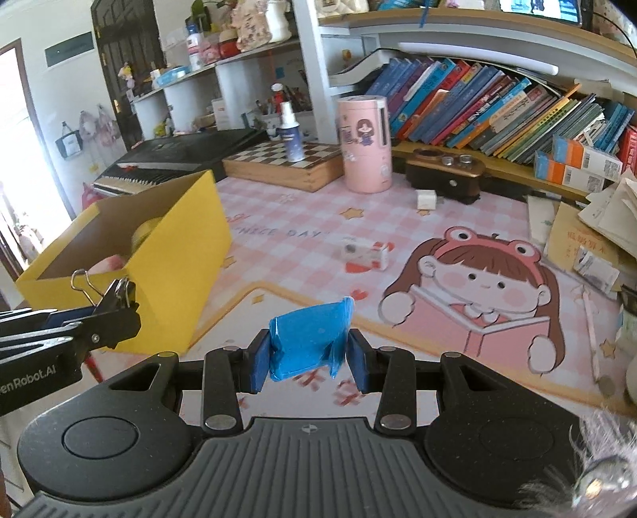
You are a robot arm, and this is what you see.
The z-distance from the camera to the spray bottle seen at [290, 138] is 0.52 m.
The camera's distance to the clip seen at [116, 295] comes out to 0.16 m.
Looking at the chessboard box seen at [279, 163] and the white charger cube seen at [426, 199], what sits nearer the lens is the white charger cube.
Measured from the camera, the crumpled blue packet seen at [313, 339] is 0.13 m away.
